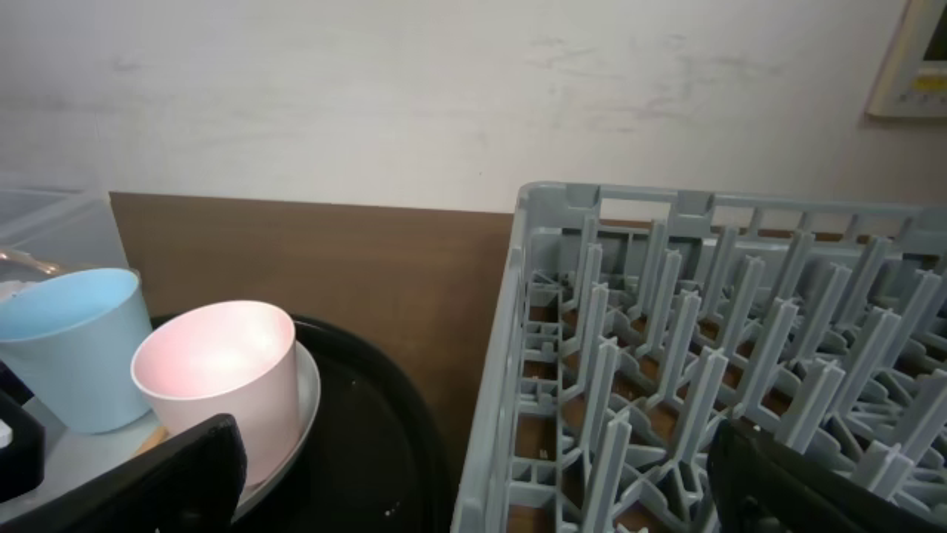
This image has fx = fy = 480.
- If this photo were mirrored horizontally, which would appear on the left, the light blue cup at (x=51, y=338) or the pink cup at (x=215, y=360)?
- the pink cup
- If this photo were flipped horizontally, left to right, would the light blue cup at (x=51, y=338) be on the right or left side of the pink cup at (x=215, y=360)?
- right
